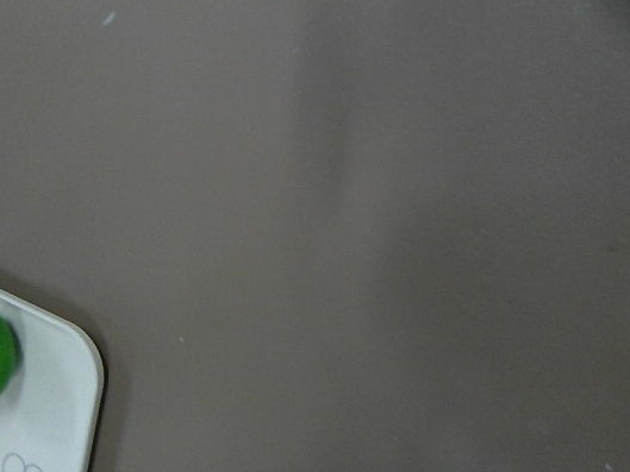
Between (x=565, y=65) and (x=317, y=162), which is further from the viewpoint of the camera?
(x=317, y=162)

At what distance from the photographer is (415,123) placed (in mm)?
271

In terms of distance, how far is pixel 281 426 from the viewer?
12.52 inches

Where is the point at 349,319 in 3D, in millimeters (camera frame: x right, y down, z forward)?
(19, 45, 295)

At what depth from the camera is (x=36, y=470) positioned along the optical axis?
39.8 cm

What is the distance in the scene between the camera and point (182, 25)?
0.316 meters

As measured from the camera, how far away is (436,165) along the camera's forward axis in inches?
10.58

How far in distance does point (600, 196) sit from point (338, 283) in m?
0.133

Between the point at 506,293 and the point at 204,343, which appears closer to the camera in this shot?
the point at 506,293

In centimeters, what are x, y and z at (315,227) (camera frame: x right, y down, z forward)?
(0.0, -0.4, 29.7)

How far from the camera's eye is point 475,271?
0.267 meters

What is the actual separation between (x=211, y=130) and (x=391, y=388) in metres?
0.175

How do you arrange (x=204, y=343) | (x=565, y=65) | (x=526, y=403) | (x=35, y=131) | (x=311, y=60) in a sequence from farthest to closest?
(x=35, y=131), (x=204, y=343), (x=311, y=60), (x=526, y=403), (x=565, y=65)

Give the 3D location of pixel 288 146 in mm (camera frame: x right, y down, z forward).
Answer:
(-14, -48, 298)

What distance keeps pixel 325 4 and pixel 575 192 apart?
0.504 ft

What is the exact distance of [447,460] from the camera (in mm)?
281

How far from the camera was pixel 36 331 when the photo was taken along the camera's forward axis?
38.2 cm

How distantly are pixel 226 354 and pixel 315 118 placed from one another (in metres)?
0.148

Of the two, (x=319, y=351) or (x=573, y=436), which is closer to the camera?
(x=573, y=436)

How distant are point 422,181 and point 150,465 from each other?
0.835 ft

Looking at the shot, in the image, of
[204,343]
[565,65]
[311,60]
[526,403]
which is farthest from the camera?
[204,343]

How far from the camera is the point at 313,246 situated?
0.299 m

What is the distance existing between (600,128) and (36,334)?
0.367 m
